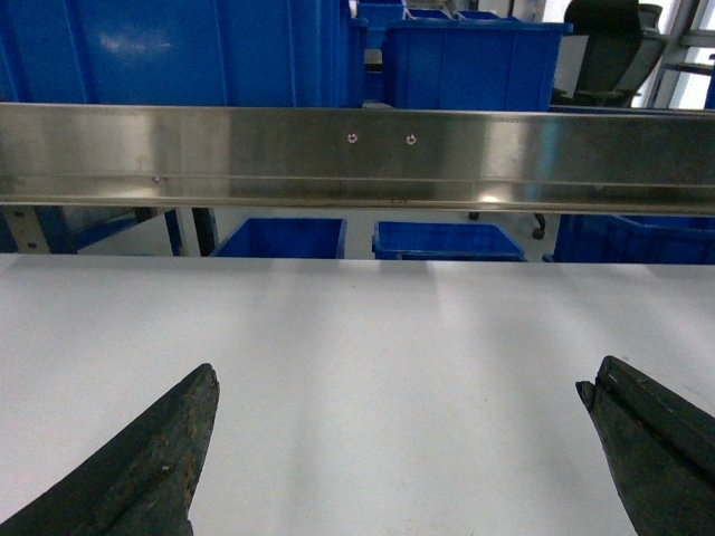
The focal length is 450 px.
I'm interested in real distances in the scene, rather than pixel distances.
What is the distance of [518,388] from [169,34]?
17.28 inches

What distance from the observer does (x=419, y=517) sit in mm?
275

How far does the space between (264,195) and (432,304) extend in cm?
20.9

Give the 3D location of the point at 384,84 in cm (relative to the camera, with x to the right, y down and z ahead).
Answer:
(3.0, -40.4, 93.9)

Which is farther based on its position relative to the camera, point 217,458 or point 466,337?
point 466,337

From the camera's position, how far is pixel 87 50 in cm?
41.5

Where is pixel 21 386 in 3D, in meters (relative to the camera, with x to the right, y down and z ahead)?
(-0.284, 0.090, 0.364)

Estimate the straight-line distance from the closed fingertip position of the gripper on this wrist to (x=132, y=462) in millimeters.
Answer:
55

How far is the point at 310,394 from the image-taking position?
0.361 metres

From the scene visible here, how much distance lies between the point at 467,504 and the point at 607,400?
0.219 metres

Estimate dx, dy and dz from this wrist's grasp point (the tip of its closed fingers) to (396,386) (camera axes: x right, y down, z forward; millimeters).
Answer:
(12, 68, 271)

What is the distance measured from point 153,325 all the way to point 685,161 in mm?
558

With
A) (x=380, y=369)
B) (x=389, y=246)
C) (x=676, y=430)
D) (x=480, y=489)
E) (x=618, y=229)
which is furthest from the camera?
(x=389, y=246)

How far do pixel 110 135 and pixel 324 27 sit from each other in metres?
0.229

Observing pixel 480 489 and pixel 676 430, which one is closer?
pixel 676 430

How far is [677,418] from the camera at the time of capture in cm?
7.7

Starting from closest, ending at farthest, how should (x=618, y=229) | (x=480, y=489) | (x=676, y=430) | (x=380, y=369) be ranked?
(x=676, y=430) < (x=480, y=489) < (x=380, y=369) < (x=618, y=229)

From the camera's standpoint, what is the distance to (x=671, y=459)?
0.259 ft

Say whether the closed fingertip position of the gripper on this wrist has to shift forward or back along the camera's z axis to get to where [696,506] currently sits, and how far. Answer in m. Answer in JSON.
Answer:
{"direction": "back", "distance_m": 0.026}

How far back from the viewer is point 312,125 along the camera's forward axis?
427 mm

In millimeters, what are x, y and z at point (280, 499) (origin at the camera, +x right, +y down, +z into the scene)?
(-56, 140, 281)

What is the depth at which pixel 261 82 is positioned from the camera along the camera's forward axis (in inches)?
16.55

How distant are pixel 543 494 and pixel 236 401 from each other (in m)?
0.230

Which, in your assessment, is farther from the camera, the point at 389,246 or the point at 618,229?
the point at 389,246

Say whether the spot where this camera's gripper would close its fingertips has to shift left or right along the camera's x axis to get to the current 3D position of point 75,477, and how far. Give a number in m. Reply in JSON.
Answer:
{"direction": "left", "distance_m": 0.053}

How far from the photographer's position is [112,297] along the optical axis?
1.559 ft

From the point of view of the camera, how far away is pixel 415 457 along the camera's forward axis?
1.024ft
